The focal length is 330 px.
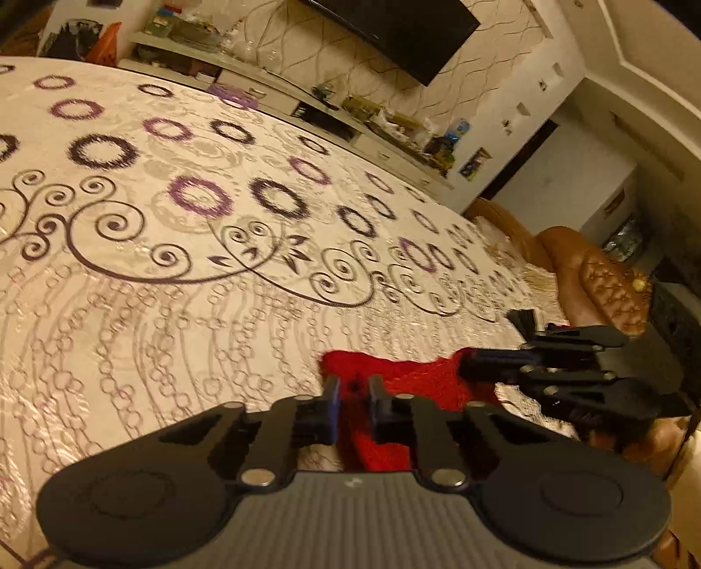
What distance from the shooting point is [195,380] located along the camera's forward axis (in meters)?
0.14

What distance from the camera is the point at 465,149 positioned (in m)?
2.50

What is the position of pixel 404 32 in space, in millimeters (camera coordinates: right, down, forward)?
(304, -1673, 1465)

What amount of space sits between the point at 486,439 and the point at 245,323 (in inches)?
5.70

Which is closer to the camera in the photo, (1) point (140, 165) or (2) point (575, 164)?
(1) point (140, 165)

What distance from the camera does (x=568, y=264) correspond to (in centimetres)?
174.8

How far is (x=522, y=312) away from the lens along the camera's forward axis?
496mm

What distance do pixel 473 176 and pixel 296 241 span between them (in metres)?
2.99

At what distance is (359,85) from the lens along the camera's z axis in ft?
6.02

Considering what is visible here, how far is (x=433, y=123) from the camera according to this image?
2.23 metres

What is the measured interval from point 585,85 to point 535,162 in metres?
1.36

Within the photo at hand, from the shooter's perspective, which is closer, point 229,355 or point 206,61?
point 229,355

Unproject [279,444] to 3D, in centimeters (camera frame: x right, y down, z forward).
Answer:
(-1.8, 3.4, 7.2)

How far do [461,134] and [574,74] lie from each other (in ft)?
5.17

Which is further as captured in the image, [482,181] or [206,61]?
[482,181]

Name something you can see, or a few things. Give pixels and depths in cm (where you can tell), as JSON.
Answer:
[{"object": "brown leather sofa", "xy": [614, 288], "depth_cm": 157.2}, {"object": "patterned bedspread", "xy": [175, 285], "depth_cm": 16.2}, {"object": "wall television", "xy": [394, 31], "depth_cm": 145.1}, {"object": "low cabinet", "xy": [306, 104], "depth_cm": 157.6}, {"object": "red cloth", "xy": [416, 376]}]

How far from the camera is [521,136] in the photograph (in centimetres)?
254.2

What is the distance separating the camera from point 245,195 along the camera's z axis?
27.0 cm
